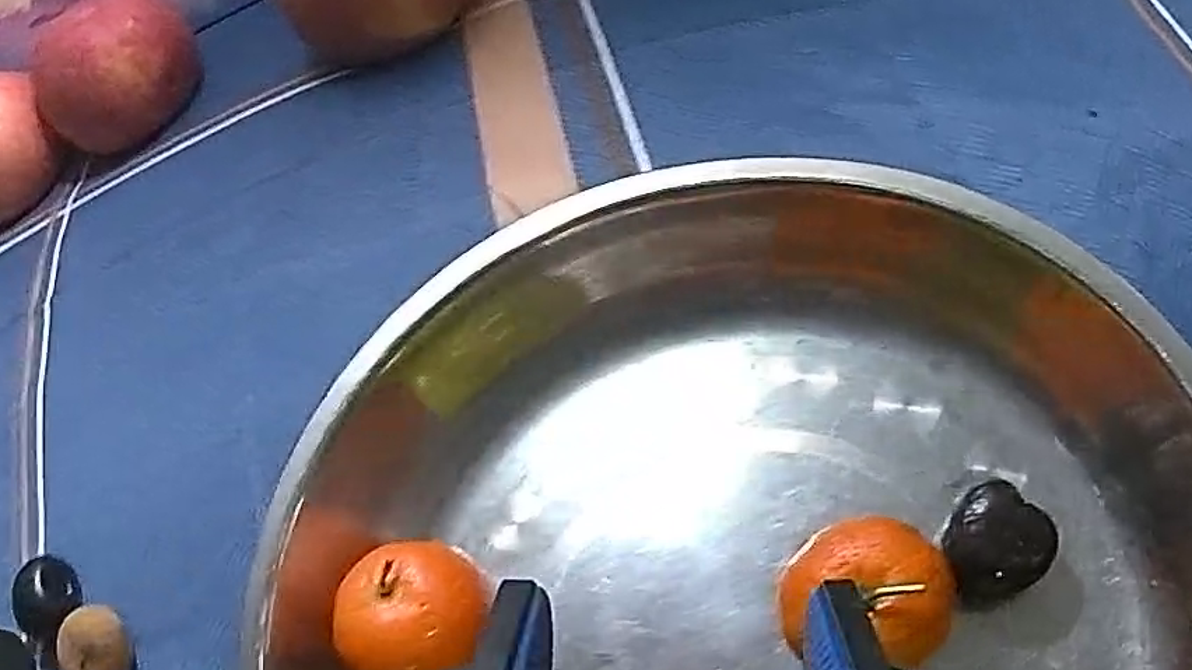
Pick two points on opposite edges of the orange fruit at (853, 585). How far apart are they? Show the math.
Real size ≈ 3.7 cm
Endpoints: (781, 575), (954, 600)
Size in the image = √((954 - 781)² + (600 - 575)²) = 175 px
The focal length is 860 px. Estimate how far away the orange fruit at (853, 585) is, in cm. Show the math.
Depth = focal length × real size / size in the image = 860 × 3.7 / 175 = 18.2 cm
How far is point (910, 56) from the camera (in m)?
0.26
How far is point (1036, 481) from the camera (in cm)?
19.6
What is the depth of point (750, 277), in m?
0.22
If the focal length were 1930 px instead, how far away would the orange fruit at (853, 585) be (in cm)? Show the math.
Depth = focal length × real size / size in the image = 1930 × 3.7 / 175 = 40.8 cm
